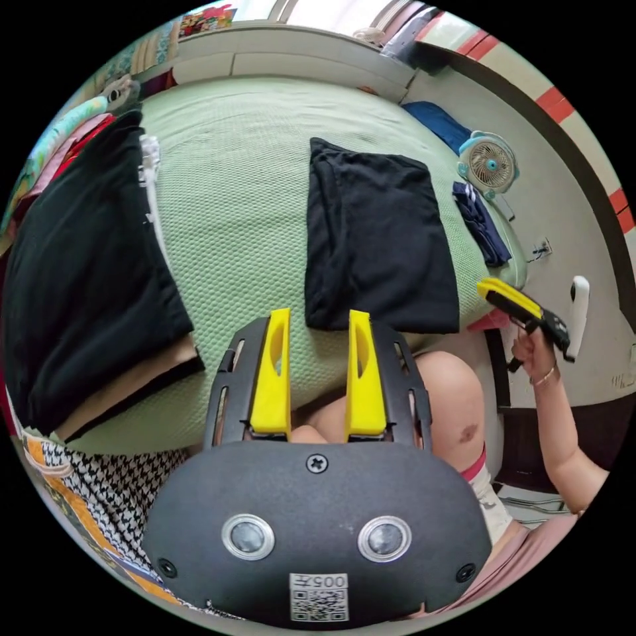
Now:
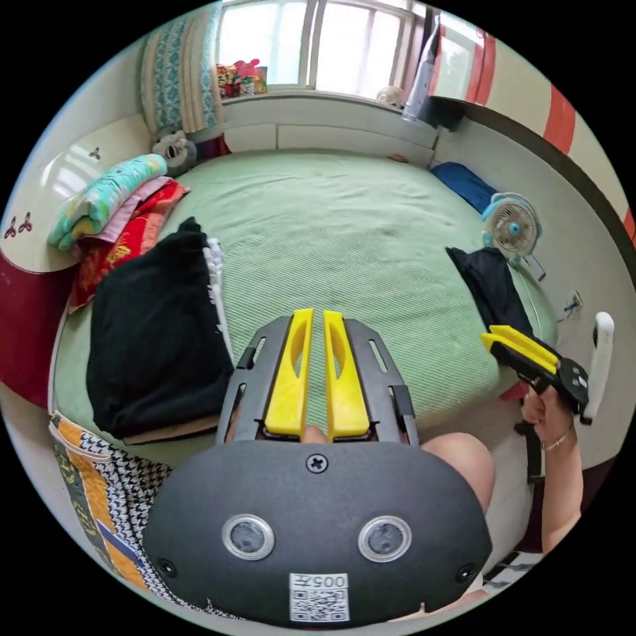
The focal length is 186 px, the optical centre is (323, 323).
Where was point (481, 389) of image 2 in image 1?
[476, 306]
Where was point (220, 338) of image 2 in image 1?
[149, 231]
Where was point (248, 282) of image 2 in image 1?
[193, 175]
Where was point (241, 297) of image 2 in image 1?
[183, 192]
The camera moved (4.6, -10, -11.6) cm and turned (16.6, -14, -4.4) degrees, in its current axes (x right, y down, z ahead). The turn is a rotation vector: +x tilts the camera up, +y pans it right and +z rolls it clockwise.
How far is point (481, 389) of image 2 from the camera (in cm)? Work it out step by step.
In image 1: (476, 306)
Lens distortion: too large to triangulate
Estimated depth ≈ 40.1 cm
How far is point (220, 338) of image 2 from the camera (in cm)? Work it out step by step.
In image 1: (149, 231)
Lens distortion: too large to triangulate
Estimated depth ≈ 33.2 cm
